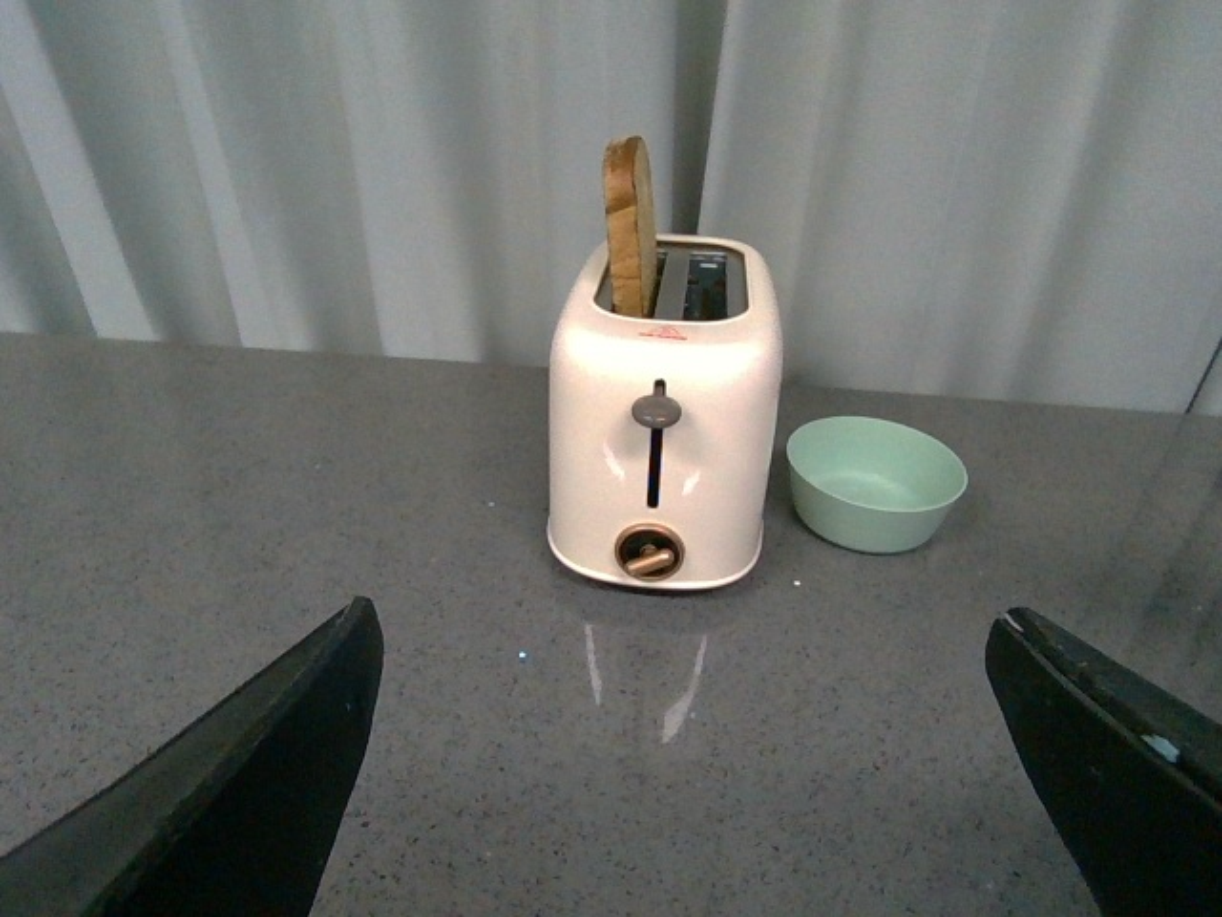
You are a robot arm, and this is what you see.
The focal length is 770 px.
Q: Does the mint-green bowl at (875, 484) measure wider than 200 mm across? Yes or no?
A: no
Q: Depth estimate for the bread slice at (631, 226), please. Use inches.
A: 16.3 in
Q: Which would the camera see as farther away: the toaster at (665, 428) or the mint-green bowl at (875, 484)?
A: the mint-green bowl
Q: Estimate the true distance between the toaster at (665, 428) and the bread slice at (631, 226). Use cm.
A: 11.7 cm
